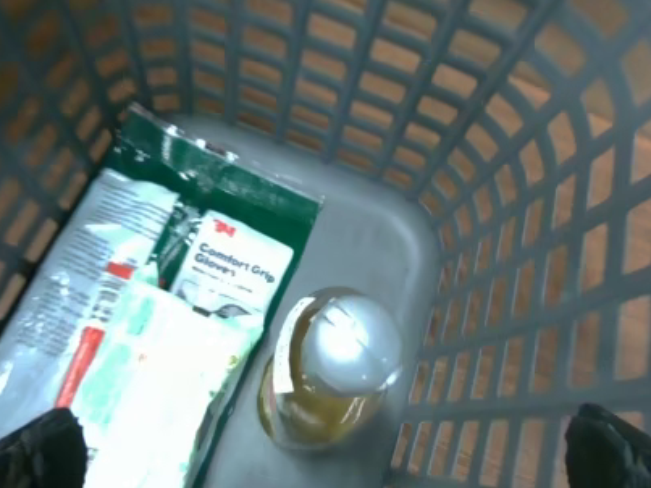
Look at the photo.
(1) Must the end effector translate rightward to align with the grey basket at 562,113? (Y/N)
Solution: Y.
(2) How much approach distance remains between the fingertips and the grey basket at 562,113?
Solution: 6.5 inches along the approach axis.
